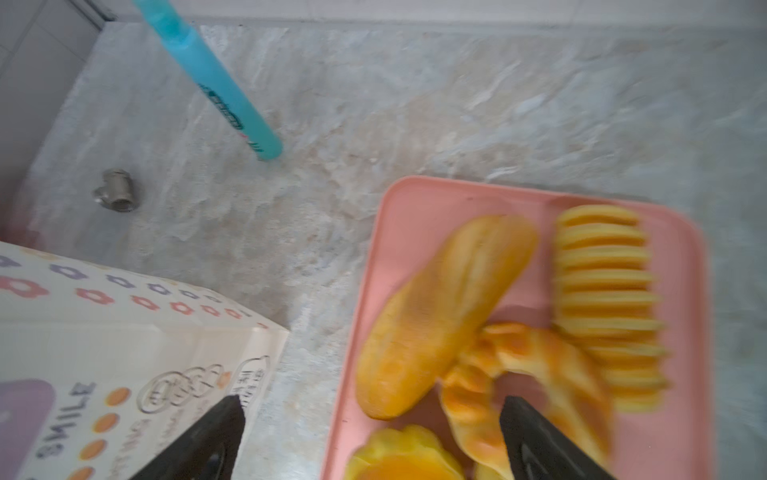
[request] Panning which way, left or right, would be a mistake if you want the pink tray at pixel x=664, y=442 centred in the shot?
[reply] Left
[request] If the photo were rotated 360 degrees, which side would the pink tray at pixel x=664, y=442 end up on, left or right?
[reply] Right
